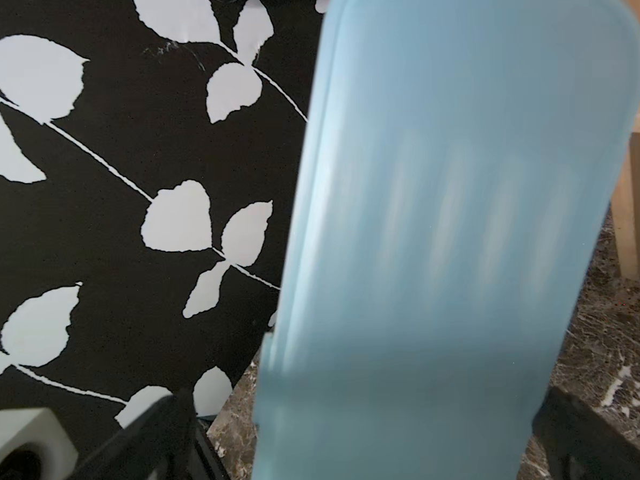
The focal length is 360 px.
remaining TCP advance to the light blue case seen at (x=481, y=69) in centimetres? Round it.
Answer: 2 cm
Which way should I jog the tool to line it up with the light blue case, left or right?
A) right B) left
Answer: A
